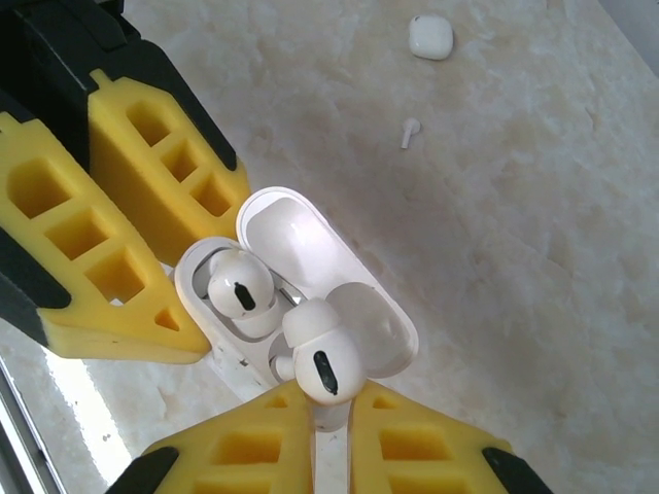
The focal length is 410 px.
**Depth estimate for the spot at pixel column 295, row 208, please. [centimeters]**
10.4 centimeters

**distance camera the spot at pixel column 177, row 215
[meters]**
0.106 meters

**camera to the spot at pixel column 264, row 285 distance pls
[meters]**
0.095 meters

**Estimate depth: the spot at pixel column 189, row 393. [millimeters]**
311 millimeters

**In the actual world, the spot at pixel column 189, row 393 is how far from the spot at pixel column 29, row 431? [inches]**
4.4 inches

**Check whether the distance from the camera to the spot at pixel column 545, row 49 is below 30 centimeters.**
no

